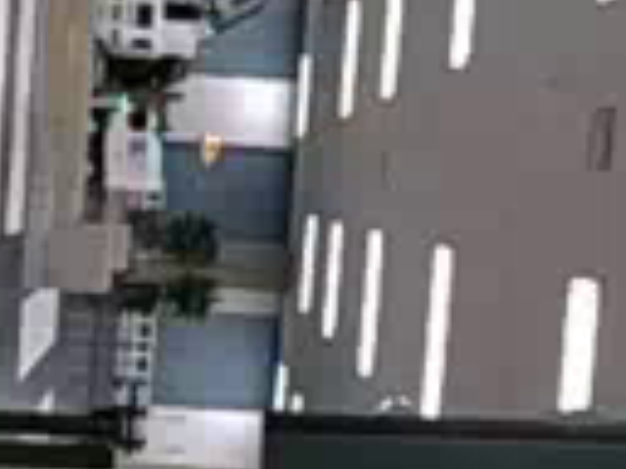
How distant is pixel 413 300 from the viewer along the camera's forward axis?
24.241 feet

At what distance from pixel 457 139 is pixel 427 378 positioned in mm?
1529

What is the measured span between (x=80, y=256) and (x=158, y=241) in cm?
400.3

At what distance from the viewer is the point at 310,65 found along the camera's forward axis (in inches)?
417.90

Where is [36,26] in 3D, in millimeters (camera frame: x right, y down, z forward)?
(-1574, -1182, 5912)

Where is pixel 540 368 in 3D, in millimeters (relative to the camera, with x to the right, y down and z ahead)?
(1021, 613, 4905)

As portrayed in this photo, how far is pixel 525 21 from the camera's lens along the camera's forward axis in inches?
213.21

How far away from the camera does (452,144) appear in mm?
6608

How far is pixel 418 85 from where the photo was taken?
7732mm

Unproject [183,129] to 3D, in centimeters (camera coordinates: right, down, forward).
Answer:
(-133.1, -106.7, 1069.7)

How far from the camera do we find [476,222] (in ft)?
19.758

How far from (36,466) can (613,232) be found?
2.678m

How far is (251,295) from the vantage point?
10.777 m

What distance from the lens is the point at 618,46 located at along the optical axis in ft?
14.054

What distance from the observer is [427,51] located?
7.463m
